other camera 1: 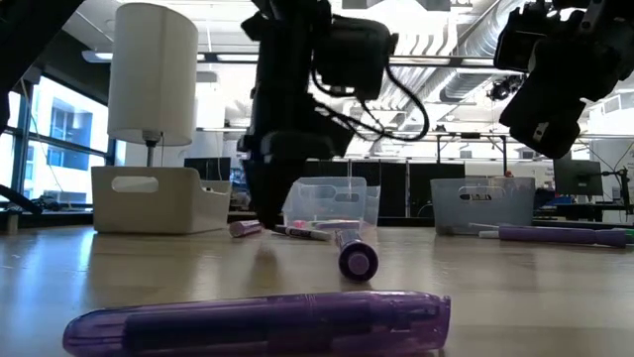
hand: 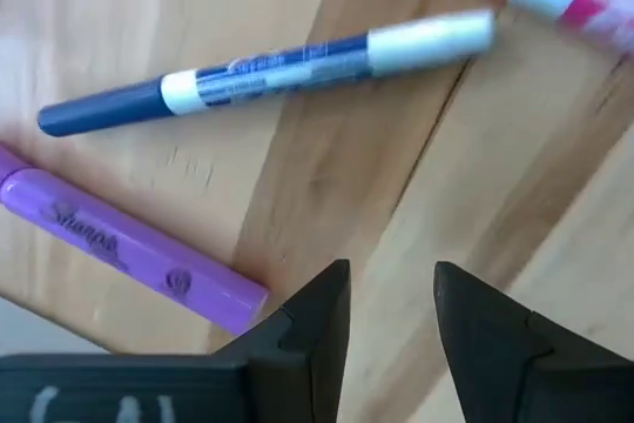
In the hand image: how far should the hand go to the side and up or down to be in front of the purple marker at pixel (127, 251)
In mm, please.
91 millimeters to the left, 0 millimeters up

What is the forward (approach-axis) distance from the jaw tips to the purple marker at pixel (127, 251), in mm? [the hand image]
20 millimeters

